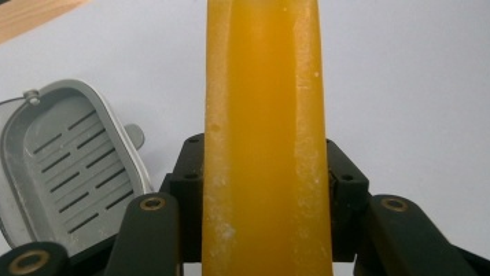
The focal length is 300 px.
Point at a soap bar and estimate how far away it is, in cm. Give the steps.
Location: (266, 257)
Opposite edges: (205, 164), (325, 164)
Apparent size = 325 − 205 = 120 px
True size ≈ 3.1 cm
Distance from the camera = focal length × true size / apparent size = 300 × 3.1 / 120 = 7.8 cm
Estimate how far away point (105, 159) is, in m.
0.20
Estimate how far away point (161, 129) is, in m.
0.25
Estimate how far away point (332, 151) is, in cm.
9.7
